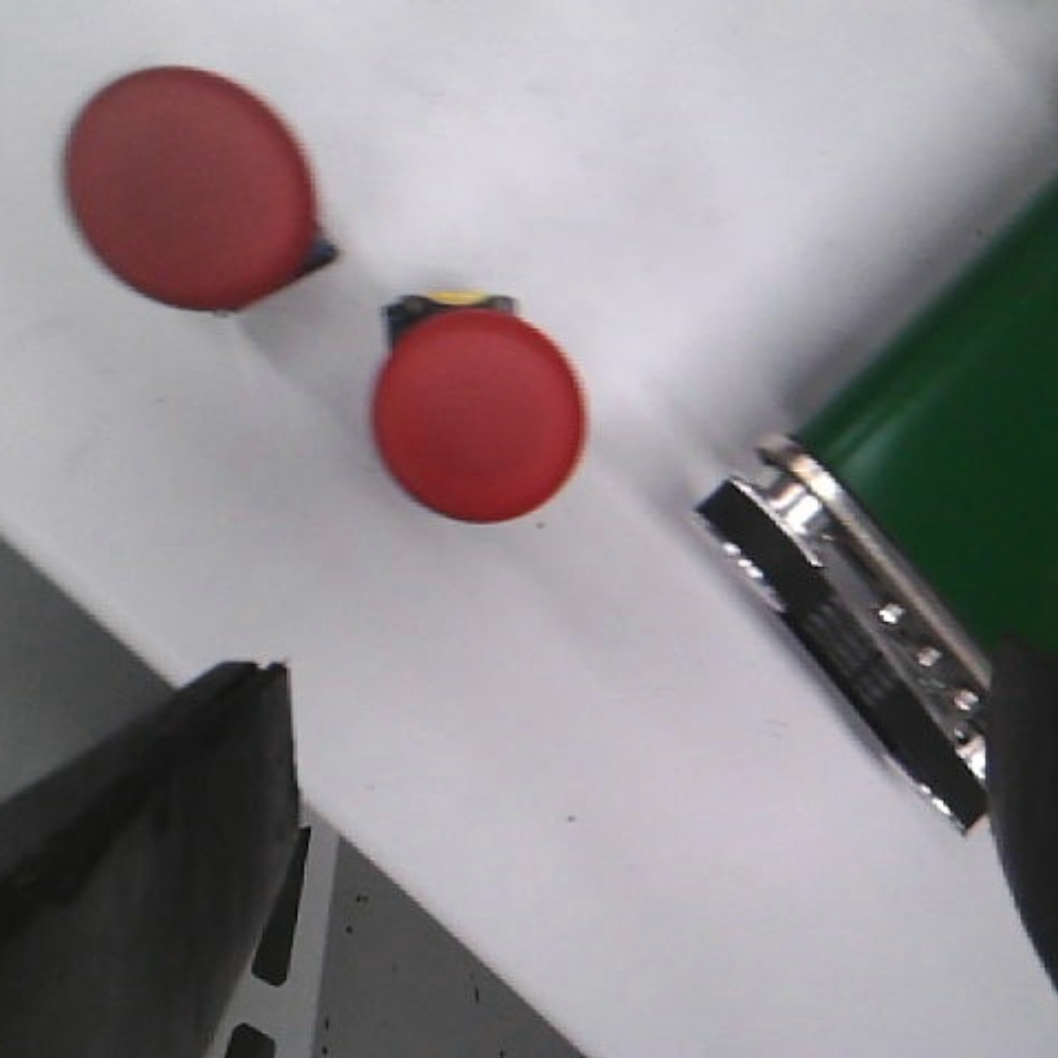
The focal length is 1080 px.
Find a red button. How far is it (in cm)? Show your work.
Location: (190, 197)
Edges: (88, 239), (291, 137)
Size in pixels = √((291 − 88)² + (239 − 137)²) = 227 px
Physical size ≈ 3.6 cm
Distance = focal length × physical size / size in pixels = 1080 × 3.6 / 227 = 17.1 cm
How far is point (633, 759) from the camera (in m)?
0.29
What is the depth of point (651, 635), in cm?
28.9
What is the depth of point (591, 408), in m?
0.27
